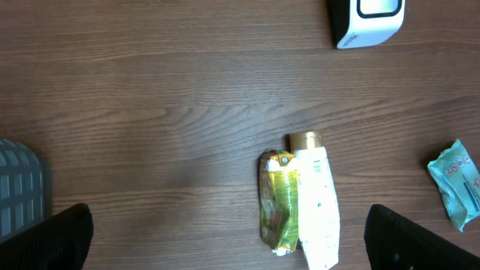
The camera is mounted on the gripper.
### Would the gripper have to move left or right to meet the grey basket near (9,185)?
left

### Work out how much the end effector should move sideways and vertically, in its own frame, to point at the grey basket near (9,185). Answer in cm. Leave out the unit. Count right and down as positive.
-23.5, 10.9

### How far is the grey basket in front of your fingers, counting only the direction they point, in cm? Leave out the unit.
15.2

